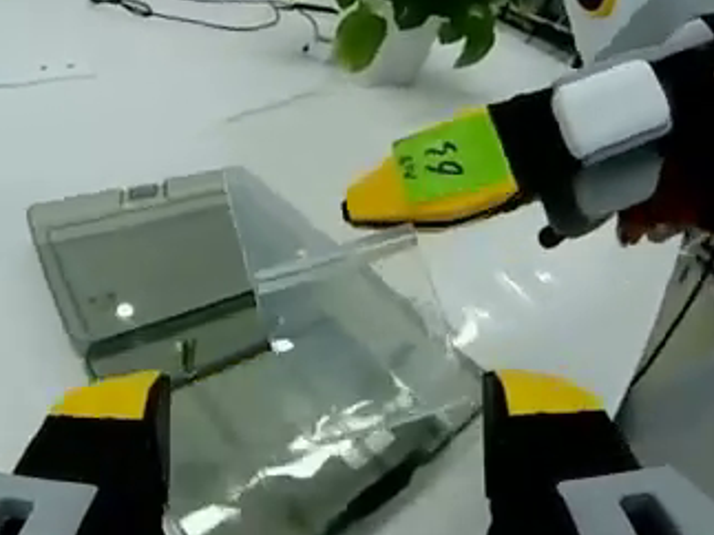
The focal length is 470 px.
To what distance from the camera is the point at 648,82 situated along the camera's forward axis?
4.02 inches

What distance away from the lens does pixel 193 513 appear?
176 mm

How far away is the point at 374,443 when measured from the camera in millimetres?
233

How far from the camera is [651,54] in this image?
110 millimetres

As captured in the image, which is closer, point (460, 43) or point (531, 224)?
point (531, 224)

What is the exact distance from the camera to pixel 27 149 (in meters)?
0.304

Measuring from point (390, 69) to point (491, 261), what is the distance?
382 mm

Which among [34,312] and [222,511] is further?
[34,312]

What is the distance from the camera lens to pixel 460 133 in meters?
0.121

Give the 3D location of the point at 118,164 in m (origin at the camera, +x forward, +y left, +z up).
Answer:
(0.331, 0.190, 0.076)

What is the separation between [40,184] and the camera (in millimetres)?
284

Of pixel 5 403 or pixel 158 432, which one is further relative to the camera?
pixel 5 403

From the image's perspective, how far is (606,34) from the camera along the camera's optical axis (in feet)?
0.489

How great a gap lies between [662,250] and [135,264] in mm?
601

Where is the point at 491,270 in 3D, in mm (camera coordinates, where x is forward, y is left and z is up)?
(384, -113, -5)

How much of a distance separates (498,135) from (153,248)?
8.12 inches

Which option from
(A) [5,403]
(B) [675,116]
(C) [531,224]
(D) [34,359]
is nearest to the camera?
(B) [675,116]

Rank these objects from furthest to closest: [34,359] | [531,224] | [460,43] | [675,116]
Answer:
[460,43] → [531,224] → [34,359] → [675,116]

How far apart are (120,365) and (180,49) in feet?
1.647

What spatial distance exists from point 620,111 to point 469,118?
0.043 metres

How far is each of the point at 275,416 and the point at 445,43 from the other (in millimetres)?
713

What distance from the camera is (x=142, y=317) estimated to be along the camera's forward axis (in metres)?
0.211

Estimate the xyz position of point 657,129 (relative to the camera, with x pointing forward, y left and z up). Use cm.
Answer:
(10.3, -8.2, 3.2)
